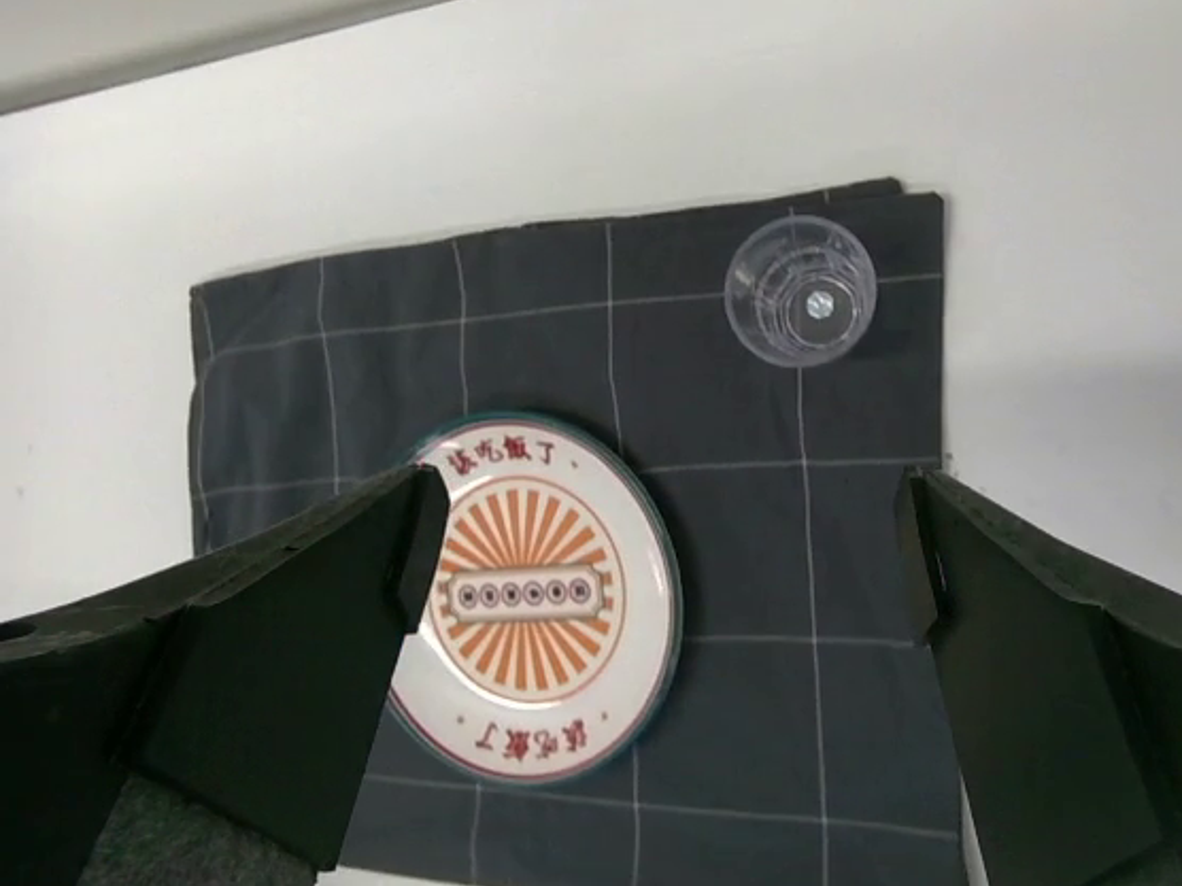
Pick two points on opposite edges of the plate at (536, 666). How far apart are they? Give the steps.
Actual span ~ 19.0 cm
Opposite edges: (521, 781), (563, 427)
Span in the image = sqrt((563 - 521)**2 + (781 - 427)**2) = 356 px
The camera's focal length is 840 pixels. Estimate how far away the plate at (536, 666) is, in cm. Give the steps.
Depth = focal length * actual span / span in the image = 840 * 19.0 / 356 = 44.8 cm
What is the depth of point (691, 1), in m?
0.442
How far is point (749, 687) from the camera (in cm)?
42.0
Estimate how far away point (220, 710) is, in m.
0.086
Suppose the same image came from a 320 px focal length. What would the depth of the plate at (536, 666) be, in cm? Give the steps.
Depth = focal length * actual span / span in the image = 320 * 19.0 / 356 = 17.1 cm
